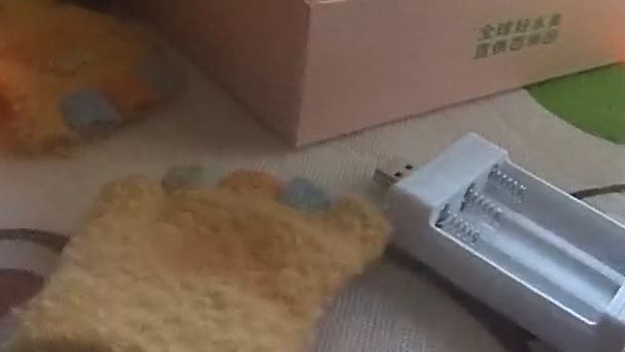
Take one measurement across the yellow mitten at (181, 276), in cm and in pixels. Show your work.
Physical size ≈ 6.1 cm
Edges: (77, 232), (318, 334)
Size in the image = √((318 − 77)² + (334 − 232)²) = 262 px
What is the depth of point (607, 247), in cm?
19.6
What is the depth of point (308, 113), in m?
0.234
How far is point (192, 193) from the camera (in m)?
0.195
